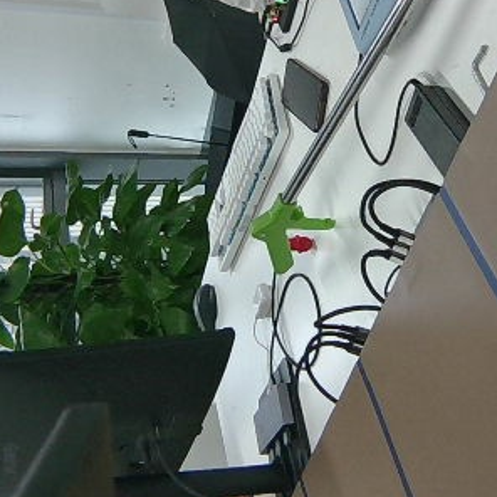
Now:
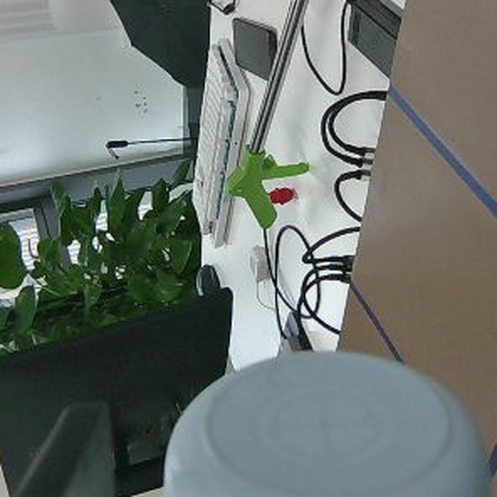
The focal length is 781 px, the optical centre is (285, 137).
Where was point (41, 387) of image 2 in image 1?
[30, 389]
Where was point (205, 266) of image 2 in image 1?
[206, 285]
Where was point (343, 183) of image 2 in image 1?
[370, 259]
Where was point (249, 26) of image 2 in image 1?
[303, 70]
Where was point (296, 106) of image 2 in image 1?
[334, 163]
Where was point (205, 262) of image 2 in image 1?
[207, 281]
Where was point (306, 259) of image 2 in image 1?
[316, 323]
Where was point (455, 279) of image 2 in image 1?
[470, 394]
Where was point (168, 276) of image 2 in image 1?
[162, 276]
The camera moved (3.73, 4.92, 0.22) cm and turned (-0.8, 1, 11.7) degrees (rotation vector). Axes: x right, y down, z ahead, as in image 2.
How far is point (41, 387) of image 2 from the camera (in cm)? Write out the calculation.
In image 1: (30, 389)
Lens distortion: small
With the camera's turn undone = (30, 389) rotated by (0.8, -1, -11.7) degrees = (72, 426)
Disparity in y = 426 − 387 = 39 px
Pixels from centre = 426 − 137 = 289 px
Depth = (focal length × move down − pixels from centre × move ahead) / disparity = (781 × 4.92 − 289 × 0.22) / 39 = (3842.52 − 63.58) / 39 = 3778.94 / 39 = 96.9 cm
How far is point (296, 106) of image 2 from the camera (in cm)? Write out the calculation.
In image 1: (334, 163)
Lens distortion: small
With the camera's turn undone = (334, 163) rotated by (0.8, -1, -11.7) degrees = (324, 143)
Disparity in y = 143 − 106 = 37 px
Pixels from centre = 143 − 137 = 6 px
Depth = (focal length × move down − pixels from centre × move ahead) / disparity = (781 × 4.92 − 6 × 0.22) / 37 = (3842.52 − 1.32) / 37 = 3841.2 / 37 = 103.8 cm
